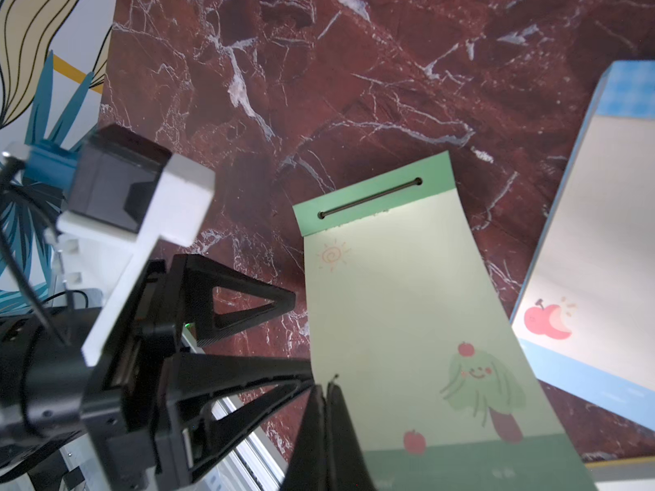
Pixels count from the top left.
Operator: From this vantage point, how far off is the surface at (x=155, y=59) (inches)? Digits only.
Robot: 11.4
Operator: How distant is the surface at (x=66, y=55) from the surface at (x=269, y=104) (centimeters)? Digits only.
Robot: 33.9
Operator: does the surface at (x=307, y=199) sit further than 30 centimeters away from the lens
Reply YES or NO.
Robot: NO.
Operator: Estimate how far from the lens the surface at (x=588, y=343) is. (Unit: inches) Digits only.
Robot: 5.5
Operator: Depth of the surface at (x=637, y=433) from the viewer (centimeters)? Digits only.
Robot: 14.6
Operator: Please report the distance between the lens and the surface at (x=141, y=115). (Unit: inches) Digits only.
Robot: 12.4
